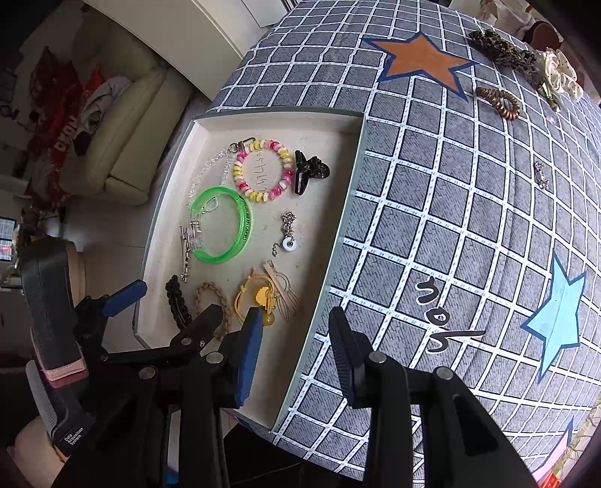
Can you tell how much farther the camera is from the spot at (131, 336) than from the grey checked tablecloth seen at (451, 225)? 931 millimetres
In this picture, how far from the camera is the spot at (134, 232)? 1137 millimetres
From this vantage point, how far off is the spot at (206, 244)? 238 millimetres
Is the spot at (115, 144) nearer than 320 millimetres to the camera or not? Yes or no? No
